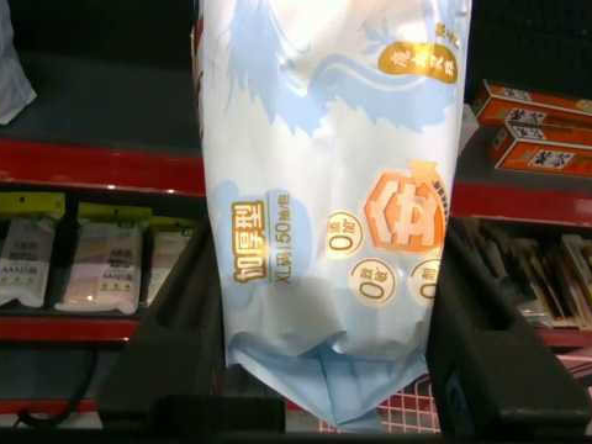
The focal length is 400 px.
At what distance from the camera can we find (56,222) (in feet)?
2.46

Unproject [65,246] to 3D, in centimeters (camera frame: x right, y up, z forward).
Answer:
(-43.1, -4.5, 74.0)

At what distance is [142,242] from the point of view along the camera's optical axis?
2.565 feet

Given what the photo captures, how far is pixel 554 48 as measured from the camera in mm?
647

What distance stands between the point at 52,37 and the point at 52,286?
42.4 cm

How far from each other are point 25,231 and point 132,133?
468 mm

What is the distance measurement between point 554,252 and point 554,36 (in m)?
0.59

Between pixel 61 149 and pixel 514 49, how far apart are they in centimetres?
65.2

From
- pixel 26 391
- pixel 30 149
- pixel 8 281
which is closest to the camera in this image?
pixel 30 149

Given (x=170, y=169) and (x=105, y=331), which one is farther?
(x=105, y=331)

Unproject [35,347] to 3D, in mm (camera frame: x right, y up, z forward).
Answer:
(-638, -306, 964)

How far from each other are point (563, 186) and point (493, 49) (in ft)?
0.88

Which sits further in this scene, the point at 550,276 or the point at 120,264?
the point at 550,276

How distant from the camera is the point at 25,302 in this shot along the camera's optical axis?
65.1 cm

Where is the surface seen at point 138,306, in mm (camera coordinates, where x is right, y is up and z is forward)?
(-280, -150, 706)

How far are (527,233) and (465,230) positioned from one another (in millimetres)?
214

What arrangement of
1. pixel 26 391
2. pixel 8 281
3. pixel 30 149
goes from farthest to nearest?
pixel 26 391 > pixel 8 281 > pixel 30 149

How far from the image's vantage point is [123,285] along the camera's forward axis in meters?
0.71

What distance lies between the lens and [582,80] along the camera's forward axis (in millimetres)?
651

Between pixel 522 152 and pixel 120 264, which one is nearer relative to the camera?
pixel 522 152

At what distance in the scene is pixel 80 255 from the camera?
72.4 centimetres

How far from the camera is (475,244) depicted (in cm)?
92.4

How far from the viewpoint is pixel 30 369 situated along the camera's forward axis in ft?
3.09
